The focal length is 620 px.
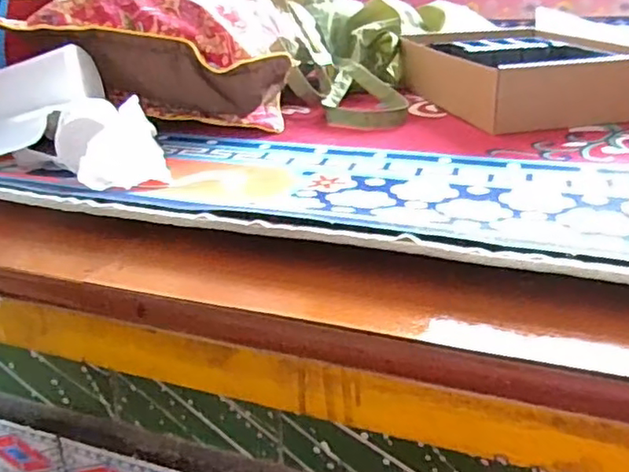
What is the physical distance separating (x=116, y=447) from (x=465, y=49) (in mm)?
796

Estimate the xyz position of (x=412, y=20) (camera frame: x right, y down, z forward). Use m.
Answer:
(0.203, -0.446, 1.272)

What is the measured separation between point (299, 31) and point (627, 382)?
774mm

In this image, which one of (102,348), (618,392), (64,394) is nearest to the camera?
(618,392)

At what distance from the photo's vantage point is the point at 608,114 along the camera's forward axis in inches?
31.91

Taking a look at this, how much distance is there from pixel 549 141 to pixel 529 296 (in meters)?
0.402

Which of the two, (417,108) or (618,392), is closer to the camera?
(618,392)

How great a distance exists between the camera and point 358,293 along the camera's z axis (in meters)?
0.423

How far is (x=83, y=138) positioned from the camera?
1.924ft

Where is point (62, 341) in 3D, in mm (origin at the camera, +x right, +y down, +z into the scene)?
(-199, 82, 493)

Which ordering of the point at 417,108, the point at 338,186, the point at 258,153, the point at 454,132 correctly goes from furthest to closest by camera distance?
the point at 417,108 → the point at 454,132 → the point at 258,153 → the point at 338,186

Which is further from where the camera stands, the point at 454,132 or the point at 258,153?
the point at 454,132

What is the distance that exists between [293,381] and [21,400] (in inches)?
11.00

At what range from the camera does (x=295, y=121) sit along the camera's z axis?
2.796ft

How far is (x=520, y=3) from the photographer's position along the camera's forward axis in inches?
79.54

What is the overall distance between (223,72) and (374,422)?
1.643 ft

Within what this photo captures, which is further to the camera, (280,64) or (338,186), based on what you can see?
(280,64)

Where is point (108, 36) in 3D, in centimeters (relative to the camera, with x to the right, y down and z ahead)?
(-25.8, -25.0, 76.1)

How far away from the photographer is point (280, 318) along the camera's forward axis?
40.3cm

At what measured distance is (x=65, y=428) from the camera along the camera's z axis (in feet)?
1.760

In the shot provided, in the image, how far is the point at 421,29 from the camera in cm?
125.2

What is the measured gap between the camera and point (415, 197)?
1.920 feet

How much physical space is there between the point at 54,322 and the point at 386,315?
26.1 cm
